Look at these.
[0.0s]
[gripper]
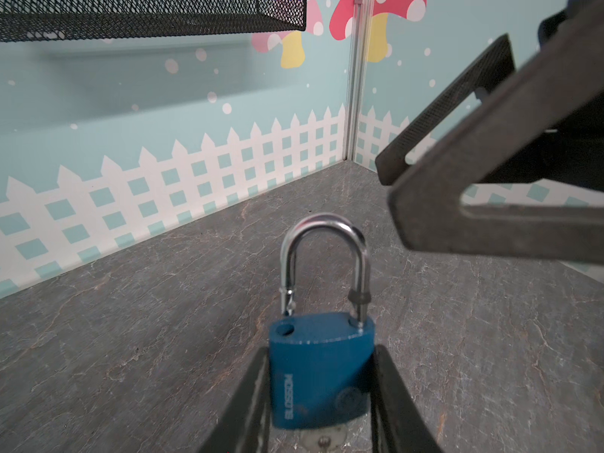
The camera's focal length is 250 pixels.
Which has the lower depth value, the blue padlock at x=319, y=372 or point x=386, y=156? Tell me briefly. Closer: the blue padlock at x=319, y=372
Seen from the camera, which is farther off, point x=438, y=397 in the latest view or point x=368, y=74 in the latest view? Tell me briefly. Looks like point x=368, y=74 in the latest view.
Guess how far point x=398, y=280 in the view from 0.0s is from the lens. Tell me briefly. Roughly 444 mm from the viewpoint.
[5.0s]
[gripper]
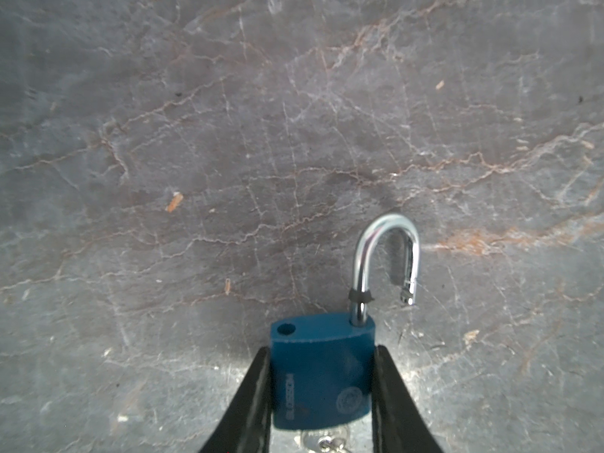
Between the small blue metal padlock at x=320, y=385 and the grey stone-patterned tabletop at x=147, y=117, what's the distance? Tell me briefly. 116 mm
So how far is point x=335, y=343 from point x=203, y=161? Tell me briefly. The distance is about 83 mm.
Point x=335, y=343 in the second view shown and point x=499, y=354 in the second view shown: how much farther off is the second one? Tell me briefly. By about 28 mm.
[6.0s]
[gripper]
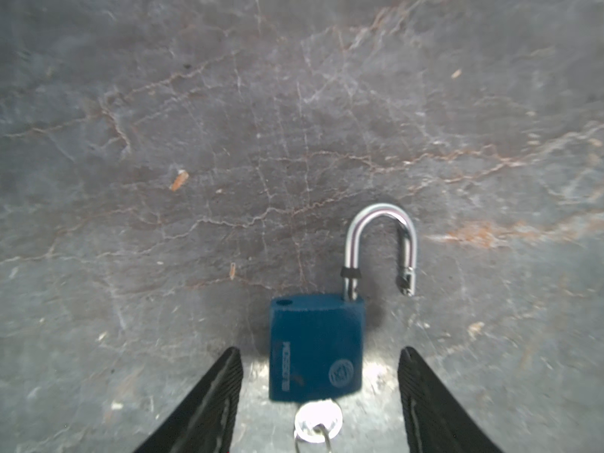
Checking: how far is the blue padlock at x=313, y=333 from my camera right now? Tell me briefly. 95 mm from the camera.
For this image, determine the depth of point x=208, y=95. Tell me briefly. Point x=208, y=95 sits about 99 mm away.
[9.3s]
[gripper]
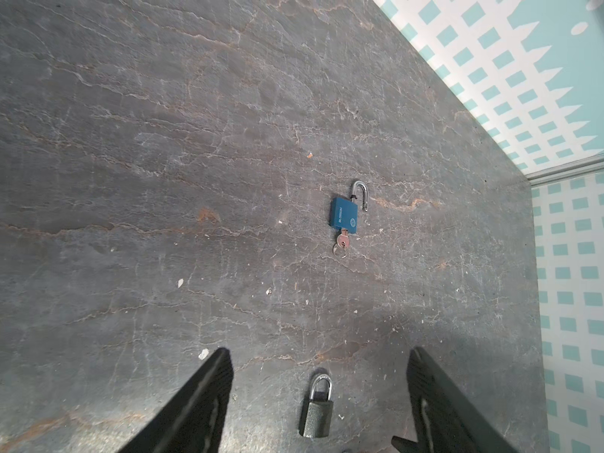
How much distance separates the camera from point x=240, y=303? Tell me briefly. Roughly 244 mm.
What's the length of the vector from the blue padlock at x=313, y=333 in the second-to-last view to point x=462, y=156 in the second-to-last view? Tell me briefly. Just about 93 mm.
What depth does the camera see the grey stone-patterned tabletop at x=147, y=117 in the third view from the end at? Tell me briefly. 105 mm or so.
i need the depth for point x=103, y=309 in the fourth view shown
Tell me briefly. The camera is 196 mm from point x=103, y=309 in the fourth view shown.
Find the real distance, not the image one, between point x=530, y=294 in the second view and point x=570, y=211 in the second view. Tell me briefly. It's about 40 mm.
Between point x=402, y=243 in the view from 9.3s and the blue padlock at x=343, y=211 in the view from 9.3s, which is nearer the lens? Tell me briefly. The blue padlock at x=343, y=211 in the view from 9.3s is the nearer one.
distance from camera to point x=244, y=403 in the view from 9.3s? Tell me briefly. 233 mm or so.
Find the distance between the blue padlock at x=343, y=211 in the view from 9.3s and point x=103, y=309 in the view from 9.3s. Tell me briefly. The distance is about 237 mm.
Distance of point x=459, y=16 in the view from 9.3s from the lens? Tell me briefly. Roughly 447 mm from the viewpoint.
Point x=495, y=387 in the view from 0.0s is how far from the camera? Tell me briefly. About 312 mm.
